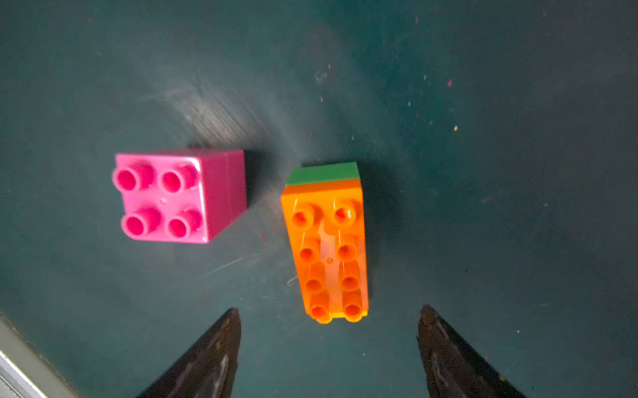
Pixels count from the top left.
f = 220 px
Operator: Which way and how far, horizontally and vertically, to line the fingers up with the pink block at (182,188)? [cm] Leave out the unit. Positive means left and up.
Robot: +5.0, +5.5
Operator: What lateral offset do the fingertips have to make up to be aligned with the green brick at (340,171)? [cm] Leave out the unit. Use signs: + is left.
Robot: -0.8
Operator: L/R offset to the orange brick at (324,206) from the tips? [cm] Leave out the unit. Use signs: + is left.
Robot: -0.1
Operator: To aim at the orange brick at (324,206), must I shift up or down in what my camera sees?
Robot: up
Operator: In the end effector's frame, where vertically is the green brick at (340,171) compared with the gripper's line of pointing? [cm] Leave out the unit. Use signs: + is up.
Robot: +5.0
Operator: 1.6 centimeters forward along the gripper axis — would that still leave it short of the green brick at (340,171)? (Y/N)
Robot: Y
